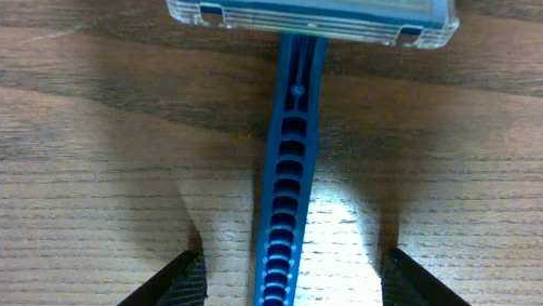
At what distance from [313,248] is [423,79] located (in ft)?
0.167

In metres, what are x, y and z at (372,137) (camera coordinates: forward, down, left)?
(0.080, -0.004, -0.023)

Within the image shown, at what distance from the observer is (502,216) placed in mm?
88

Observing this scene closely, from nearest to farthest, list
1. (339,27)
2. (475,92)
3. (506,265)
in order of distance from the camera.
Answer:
(339,27)
(475,92)
(506,265)

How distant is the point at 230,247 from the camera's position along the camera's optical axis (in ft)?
0.311

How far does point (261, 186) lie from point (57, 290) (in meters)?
0.069

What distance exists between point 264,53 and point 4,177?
0.232 feet

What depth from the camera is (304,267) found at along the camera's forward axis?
0.320 feet

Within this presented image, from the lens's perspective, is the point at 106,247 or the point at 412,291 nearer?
the point at 412,291

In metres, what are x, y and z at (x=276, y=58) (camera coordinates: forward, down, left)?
(0.073, -0.020, -0.001)

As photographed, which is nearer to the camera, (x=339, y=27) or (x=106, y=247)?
(x=339, y=27)

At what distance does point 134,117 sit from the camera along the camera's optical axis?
79 mm

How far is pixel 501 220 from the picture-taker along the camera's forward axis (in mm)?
89

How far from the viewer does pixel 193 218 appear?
0.299 ft

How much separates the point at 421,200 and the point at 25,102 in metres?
0.095

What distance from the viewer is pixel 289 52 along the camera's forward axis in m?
0.068

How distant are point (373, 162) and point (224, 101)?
37mm

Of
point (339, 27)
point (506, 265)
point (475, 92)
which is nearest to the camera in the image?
point (339, 27)

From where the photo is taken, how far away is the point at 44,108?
0.079 m

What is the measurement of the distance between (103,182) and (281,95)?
1.96 inches

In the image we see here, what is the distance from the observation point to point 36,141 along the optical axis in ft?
0.272

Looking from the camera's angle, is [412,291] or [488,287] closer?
[412,291]

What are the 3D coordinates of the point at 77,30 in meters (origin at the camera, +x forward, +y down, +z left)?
(0.072, -0.025, 0.039)
